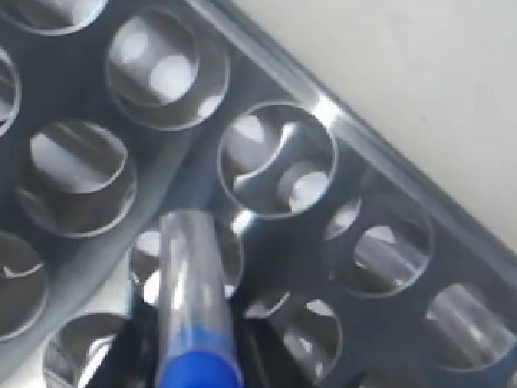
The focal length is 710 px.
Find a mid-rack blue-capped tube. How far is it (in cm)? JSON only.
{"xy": [190, 296], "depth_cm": 11.5}
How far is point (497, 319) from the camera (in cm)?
14.5
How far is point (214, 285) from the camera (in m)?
0.120
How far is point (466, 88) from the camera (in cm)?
22.1
